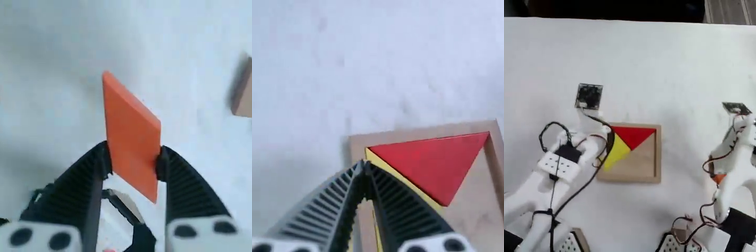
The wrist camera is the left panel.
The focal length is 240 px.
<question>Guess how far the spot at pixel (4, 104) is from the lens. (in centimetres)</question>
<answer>17.4 cm.</answer>
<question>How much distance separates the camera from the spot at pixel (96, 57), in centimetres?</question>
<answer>14.3 cm.</answer>
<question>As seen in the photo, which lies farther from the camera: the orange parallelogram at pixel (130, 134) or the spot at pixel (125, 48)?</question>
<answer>The spot at pixel (125, 48).</answer>
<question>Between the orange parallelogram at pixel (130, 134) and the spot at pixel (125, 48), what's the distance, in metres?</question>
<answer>0.054 m.</answer>
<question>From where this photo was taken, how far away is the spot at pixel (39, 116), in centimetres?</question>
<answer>17.4 cm.</answer>
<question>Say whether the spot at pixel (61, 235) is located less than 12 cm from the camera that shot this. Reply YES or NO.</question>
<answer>YES.</answer>
